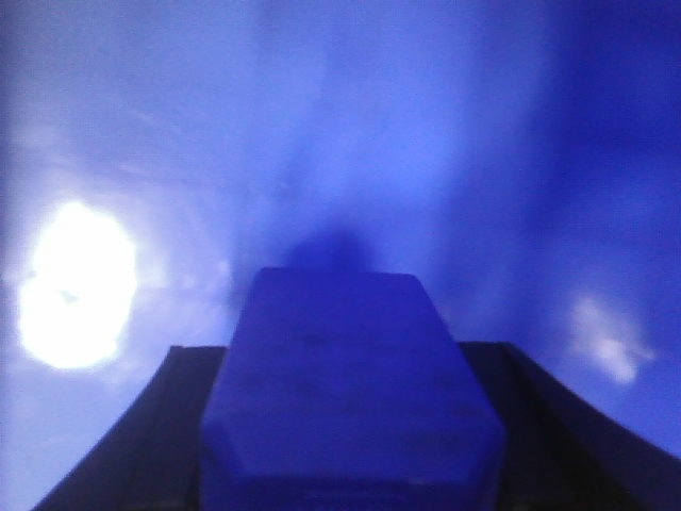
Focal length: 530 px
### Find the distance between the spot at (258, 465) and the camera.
0.061 metres

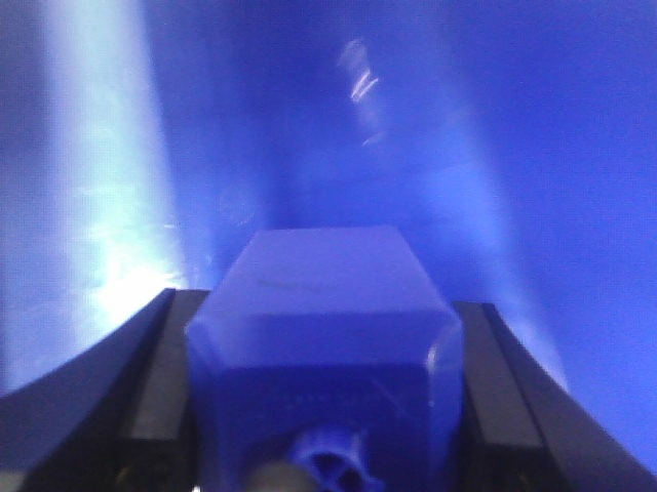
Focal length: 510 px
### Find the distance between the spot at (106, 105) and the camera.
0.303 metres

